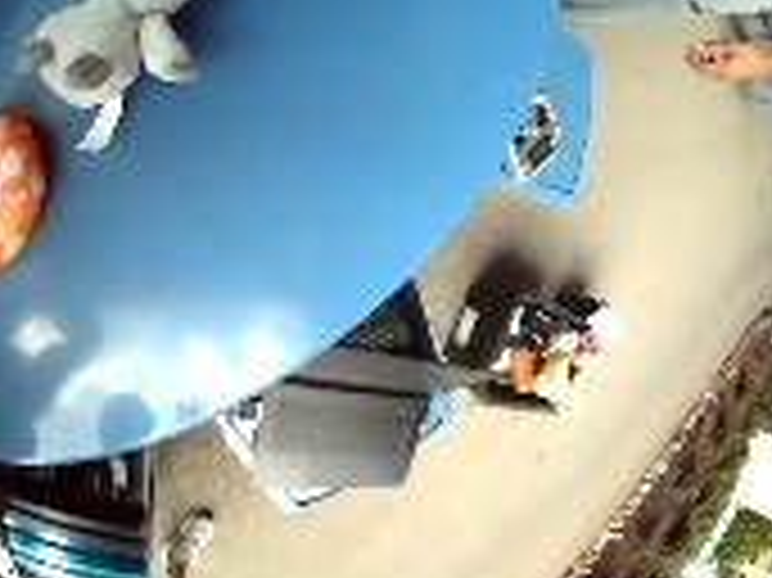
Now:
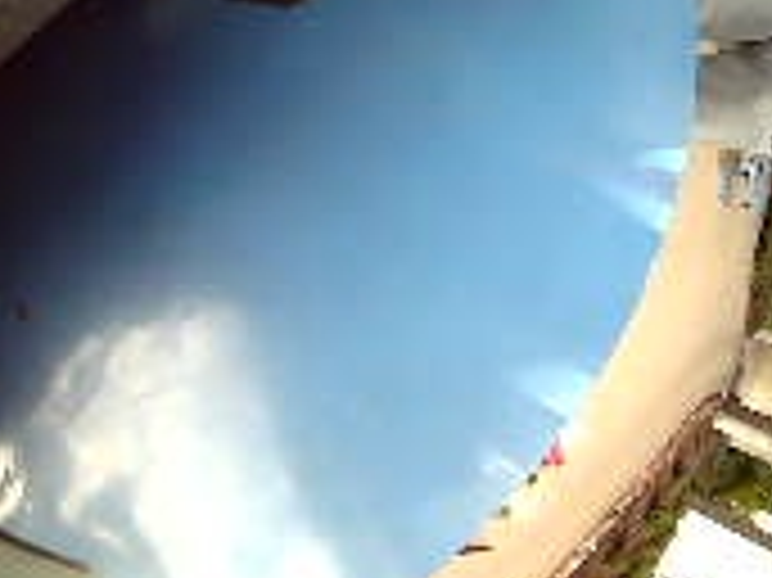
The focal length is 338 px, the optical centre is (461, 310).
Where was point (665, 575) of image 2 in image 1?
[742, 502]
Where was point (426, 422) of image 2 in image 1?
[349, 110]
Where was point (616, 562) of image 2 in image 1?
[687, 486]
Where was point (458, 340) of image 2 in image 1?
[359, 65]
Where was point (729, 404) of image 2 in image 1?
out of view
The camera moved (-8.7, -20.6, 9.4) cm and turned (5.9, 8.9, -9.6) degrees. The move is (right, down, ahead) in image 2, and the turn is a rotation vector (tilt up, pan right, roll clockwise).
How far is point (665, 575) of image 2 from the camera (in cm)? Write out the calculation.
Match in image 1: (742, 502)
Lens distortion: too large to triangulate
Depth ≈ 399.5 cm
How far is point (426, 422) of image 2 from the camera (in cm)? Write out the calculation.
Match in image 1: (349, 110)
Lens distortion: too large to triangulate
Depth ≈ 15.1 cm
